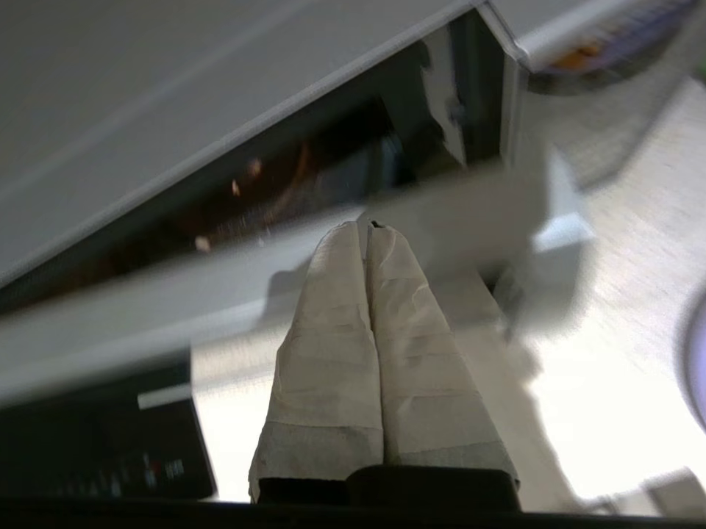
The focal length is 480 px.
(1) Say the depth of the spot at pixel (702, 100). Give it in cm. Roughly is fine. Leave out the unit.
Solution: 40
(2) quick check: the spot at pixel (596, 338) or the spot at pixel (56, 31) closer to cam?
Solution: spot at pixel (56, 31)
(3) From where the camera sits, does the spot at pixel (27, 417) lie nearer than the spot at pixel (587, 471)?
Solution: no
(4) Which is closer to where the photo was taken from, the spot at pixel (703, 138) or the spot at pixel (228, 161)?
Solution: spot at pixel (228, 161)
